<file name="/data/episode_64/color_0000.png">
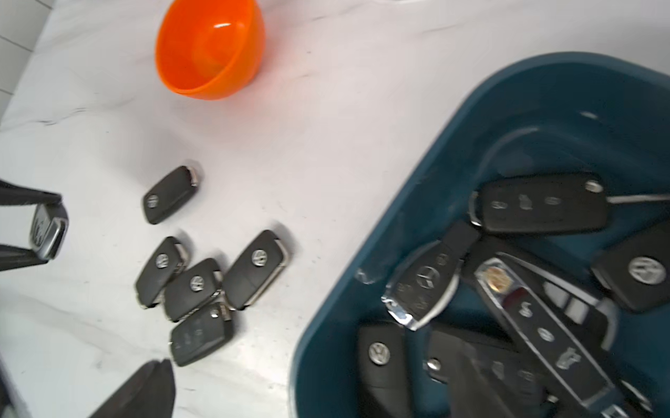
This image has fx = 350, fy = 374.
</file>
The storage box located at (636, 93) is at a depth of 17.6 centimetres.
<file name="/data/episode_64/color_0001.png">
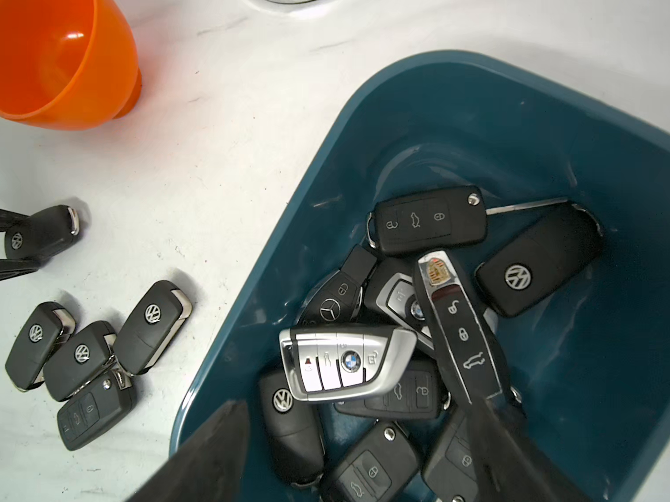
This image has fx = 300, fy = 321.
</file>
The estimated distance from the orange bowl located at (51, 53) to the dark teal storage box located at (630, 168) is 39.3 centimetres.
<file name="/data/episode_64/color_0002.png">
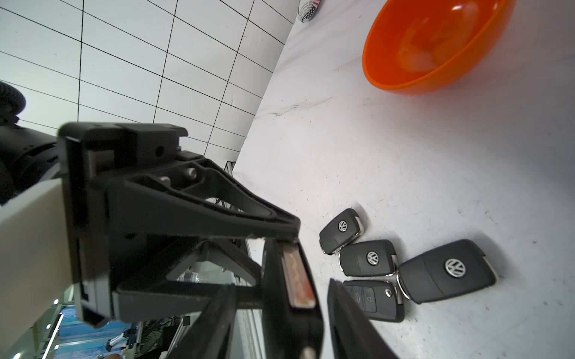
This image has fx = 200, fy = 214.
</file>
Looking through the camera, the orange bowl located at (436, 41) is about 20.2 centimetres away.
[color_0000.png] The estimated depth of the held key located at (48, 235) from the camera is 24.6 centimetres.
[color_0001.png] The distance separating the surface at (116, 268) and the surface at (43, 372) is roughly 9.0 centimetres.
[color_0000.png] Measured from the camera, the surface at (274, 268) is 28.2 centimetres away.
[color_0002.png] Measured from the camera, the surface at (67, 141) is 8.2 centimetres away.
